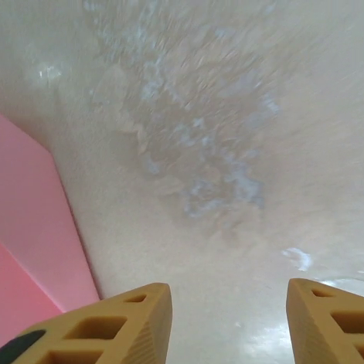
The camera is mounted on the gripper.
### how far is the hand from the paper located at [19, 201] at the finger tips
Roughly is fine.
4 in.

